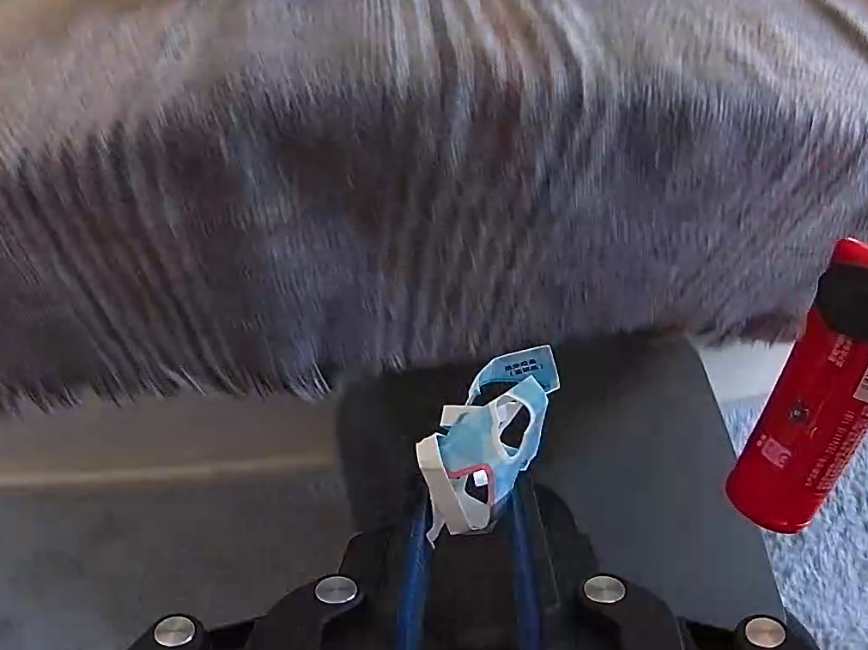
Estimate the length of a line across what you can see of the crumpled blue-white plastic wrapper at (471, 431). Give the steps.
Real size ≈ 2.1 cm
Endpoints: (441, 414), (529, 465)
Size in the image = √((529 − 441)² + (465 − 414)²) = 102 px
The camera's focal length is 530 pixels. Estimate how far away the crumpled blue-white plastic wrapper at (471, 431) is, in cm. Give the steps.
Depth = focal length × real size ÷ size in the image = 530 × 2.1 ÷ 102 = 10.9 cm
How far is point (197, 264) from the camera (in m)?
0.149
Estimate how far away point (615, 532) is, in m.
0.221
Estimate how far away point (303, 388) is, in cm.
22.9
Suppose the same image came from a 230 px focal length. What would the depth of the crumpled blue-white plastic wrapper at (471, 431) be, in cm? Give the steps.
Depth = focal length × real size ÷ size in the image = 230 × 2.1 ÷ 102 = 4.7 cm
